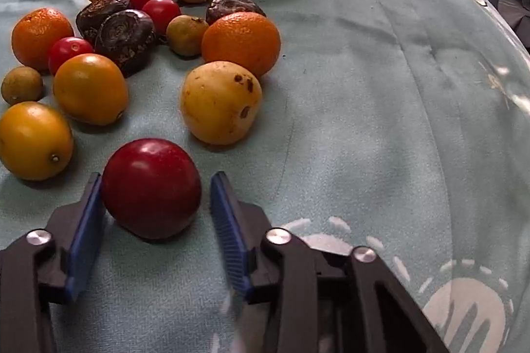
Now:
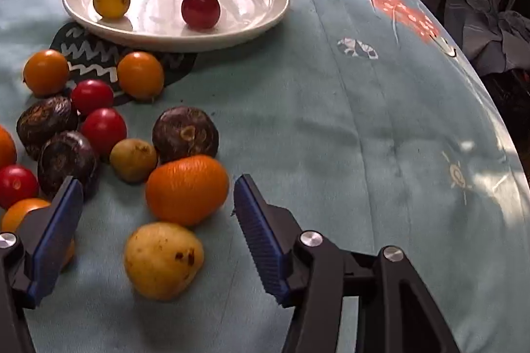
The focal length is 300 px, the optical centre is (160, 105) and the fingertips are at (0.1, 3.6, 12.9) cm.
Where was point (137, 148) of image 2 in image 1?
[193, 19]
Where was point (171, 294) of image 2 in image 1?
[229, 133]
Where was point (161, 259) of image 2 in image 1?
[220, 81]
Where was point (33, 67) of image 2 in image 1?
out of view
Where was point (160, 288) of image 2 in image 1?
[220, 115]
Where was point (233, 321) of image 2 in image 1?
[296, 174]
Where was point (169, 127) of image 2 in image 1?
[221, 6]
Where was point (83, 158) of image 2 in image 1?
[141, 25]
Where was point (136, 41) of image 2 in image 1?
out of view
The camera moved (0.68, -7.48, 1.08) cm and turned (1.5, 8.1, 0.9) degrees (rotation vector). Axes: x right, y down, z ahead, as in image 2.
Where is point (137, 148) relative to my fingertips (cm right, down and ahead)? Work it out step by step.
Match in image 1: (193, 19)
Lens distortion: small
Without the rotation = (193, 19) rotated by (-1.5, -8.1, -0.9) degrees = (149, 28)
Parallax in y = 28 - 148 = -120 px
Pixels from centre = 28 - 105 = -77 px
Depth = (focal length * move down - pixels from centre * move ahead) / parallax = (300 * (-7.48) - (-77) * 1.08) / (-120) = (-2244 - (-83.16)) / (-120) = -2160.84 / (-120) = 18.0 cm
Right of the camera = (x - centre x) * depth / focal length = (137 - 160) * 18.0 / 300 = -1.4 cm
Down from the camera = (y - centre y) * depth / focal length = (148 - 105) * 18.0 / 300 = 2.6 cm
Offset = (right, down, depth) - fingertips = (-1.4, 2.6, 18.0) - (0.1, 3.6, 12.9) = (-1.5, -1.0, 5.1) cm
Is that point where the fingertips would close? no
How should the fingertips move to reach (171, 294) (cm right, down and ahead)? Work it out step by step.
Match in image 1: (229, 133)
Lens distortion: too large to triangulate
Estimated depth: about 11.9 cm
Right of the camera: about 0.5 cm
Down from the camera: about 8.8 cm
Offset = (right, down, depth) - fingertips = (0.5, 8.8, 11.9) - (0.1, 3.6, 12.9) = (0.4, 5.2, -1.0) cm
Is that point where the fingertips would close? no
